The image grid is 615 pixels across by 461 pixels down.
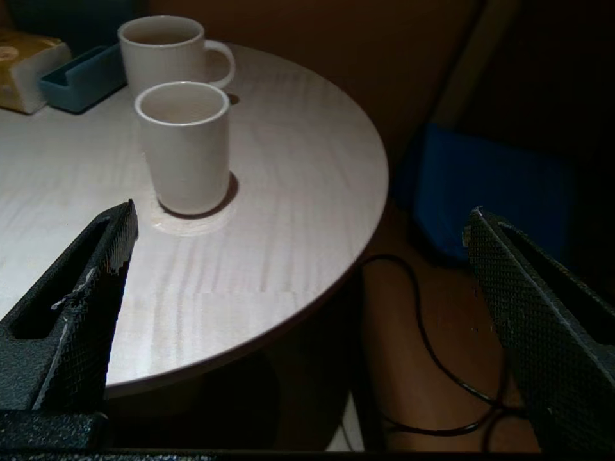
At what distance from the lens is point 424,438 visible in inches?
22.09

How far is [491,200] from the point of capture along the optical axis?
733 millimetres

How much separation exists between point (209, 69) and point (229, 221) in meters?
0.250

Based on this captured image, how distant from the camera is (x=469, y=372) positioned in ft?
2.050

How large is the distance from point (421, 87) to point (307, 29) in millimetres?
248

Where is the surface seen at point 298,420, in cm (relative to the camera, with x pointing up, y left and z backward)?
(-43.9, 2.2, -93.9)

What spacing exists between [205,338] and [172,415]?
759mm

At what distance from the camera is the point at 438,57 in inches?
29.25

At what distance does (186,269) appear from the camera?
0.327 meters

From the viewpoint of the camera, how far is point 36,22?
0.508 metres

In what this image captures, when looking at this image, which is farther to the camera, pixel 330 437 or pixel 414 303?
pixel 330 437

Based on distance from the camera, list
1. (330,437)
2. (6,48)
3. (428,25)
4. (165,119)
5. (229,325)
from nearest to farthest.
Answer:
1. (229,325)
2. (165,119)
3. (6,48)
4. (428,25)
5. (330,437)

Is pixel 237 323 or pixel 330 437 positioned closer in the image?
pixel 237 323

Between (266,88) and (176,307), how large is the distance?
355 millimetres

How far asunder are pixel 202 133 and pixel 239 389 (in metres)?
0.809

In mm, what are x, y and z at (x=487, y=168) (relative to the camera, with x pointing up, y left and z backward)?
(109, -317, -751)

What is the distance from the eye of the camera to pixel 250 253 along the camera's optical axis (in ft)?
1.132

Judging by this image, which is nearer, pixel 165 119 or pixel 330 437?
pixel 165 119

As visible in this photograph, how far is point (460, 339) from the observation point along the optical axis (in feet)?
2.170

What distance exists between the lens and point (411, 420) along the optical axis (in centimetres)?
58.0

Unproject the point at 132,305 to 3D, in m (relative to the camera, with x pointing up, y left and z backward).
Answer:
(-0.056, 0.132, -0.299)

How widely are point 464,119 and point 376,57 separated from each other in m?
0.212

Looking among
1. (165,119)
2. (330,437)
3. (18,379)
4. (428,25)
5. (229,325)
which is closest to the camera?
(18,379)
